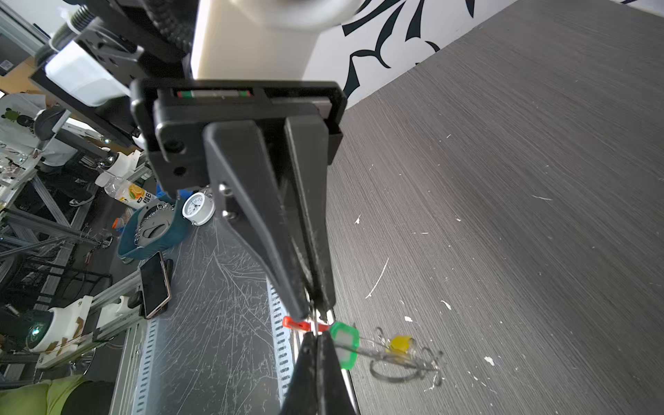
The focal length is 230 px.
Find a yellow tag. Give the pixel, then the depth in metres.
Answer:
[399, 343], 0.354 metres

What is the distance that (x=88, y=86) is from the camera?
0.952ft

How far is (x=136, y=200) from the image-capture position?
0.757 metres

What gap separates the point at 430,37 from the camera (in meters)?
0.635

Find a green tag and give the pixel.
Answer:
(347,340)

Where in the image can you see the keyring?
(315,325)

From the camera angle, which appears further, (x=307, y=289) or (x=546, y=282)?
(x=546, y=282)

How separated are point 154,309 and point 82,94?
18.84 inches

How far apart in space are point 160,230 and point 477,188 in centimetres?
83.6

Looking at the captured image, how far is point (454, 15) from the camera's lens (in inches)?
23.97

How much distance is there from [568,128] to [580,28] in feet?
0.775

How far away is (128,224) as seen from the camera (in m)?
0.765

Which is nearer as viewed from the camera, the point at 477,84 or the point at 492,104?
the point at 492,104

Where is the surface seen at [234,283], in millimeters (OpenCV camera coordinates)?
(-191, 161, 542)

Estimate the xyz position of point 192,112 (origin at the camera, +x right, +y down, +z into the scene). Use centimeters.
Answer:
(-4.8, -3.5, 9.1)

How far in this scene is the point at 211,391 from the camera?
449 millimetres

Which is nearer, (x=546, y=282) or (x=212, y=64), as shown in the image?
(x=212, y=64)

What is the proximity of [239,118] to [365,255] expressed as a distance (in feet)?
1.261

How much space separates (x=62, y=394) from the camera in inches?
24.85

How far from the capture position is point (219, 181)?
0.341ft
